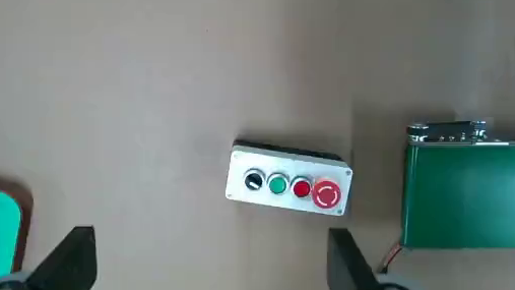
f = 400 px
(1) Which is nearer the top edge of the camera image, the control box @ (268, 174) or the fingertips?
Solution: The control box @ (268, 174) is nearer the top of the camera image than the fingertips.
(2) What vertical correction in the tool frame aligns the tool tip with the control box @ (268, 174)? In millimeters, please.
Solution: Move 92 millimeters down.
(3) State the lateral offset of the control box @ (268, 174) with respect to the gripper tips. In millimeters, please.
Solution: Looks like 48 millimeters to the right.
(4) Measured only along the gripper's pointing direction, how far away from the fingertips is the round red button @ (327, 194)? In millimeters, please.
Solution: Looks like 364 millimeters.
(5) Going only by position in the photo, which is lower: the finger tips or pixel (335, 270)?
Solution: In the photo, pixel (335, 270) appears lower than the finger tips.
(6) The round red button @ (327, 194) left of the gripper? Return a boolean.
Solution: False
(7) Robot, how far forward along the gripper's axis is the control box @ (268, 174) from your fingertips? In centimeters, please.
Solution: Approximately 38.2 centimeters.
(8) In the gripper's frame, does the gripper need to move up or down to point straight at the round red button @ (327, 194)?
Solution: You'd move down.
